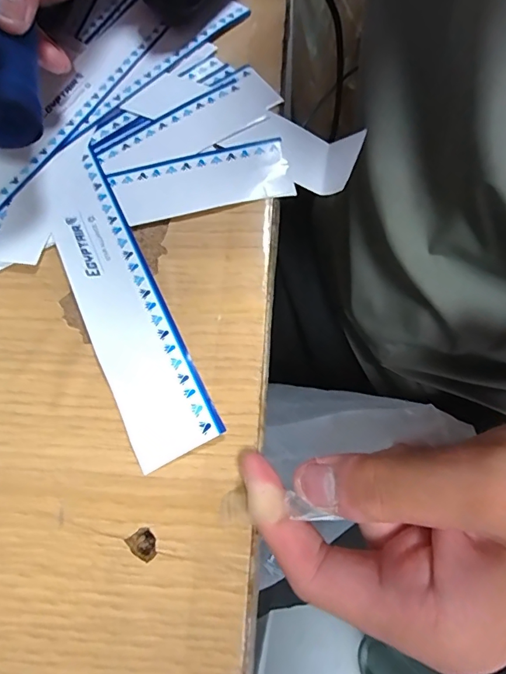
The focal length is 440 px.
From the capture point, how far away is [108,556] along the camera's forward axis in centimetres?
15.8

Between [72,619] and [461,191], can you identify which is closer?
[72,619]

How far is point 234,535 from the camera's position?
0.157 meters

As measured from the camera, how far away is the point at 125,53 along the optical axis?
0.262 meters

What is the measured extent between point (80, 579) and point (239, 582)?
0.182 ft

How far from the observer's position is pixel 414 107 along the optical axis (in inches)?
8.80

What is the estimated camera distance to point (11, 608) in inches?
6.08

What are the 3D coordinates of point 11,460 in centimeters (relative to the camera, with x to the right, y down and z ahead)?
(-9.4, 4.8, 17.5)

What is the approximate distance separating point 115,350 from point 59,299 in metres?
0.039

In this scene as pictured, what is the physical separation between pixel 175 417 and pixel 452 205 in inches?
7.41

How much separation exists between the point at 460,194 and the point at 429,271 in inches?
2.32

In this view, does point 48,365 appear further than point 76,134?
No

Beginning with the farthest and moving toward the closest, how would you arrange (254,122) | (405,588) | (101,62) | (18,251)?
(101,62)
(254,122)
(18,251)
(405,588)

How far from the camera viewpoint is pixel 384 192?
0.263 meters

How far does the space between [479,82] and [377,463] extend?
6.47 inches

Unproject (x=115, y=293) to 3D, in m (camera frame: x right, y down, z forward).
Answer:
(-0.061, -0.019, 0.199)

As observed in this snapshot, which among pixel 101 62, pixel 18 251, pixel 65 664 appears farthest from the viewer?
pixel 101 62

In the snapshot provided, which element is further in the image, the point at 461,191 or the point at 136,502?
the point at 461,191

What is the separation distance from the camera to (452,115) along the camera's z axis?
0.666ft

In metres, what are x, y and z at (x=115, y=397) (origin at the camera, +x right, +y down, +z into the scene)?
(-0.055, 0.024, 0.180)

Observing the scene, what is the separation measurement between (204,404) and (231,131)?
147 millimetres

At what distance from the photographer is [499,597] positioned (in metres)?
0.113

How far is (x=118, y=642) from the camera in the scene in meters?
0.148
